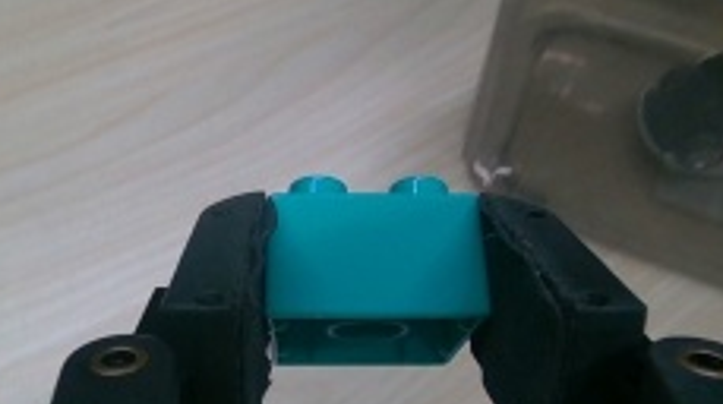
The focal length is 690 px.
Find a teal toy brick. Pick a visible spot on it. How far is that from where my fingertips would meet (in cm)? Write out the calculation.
Where the fingertips would meet: pixel (373, 263), depth ≈ 11.4 cm
Teal toy brick: pixel (374, 269), depth ≈ 10.1 cm
Forward = object depth - fingertip depth = 10.1 - 11.4 = -1.3 cm
Right of the fingertips ≈ -0.1 cm
Down from the fingertips ≈ 0.0 cm
Distance = sqrt(forward^2 + right^2 + down^2) = sqrt((-1.3)^2 + (-0.1)^2 + 0.0^2) = 1.3 cm
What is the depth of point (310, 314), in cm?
9.7
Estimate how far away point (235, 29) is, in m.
0.311
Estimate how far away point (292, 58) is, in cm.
30.3
